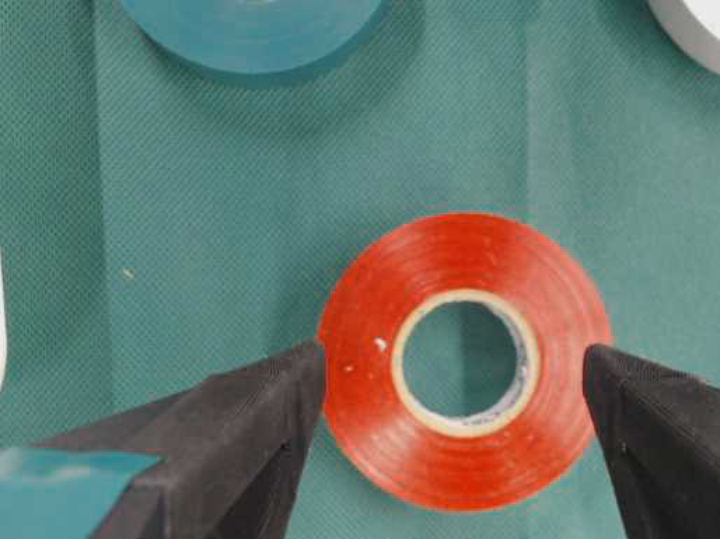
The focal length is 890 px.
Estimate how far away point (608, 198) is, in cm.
24.1
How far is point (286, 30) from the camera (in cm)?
21.7
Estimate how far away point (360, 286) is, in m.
0.218
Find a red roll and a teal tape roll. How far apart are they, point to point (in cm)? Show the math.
Red roll: pixel (490, 458), depth ≈ 22.2 cm
Teal tape roll: pixel (254, 42), depth ≈ 21.6 cm
Gap across the image ≈ 11.7 cm
Depth gap = 22.2 - 21.6 = 0.6 cm
Straight-line distance = √(gap across the image² + depth gap²) = √(11.7² + 0.6²) = 11.7 cm
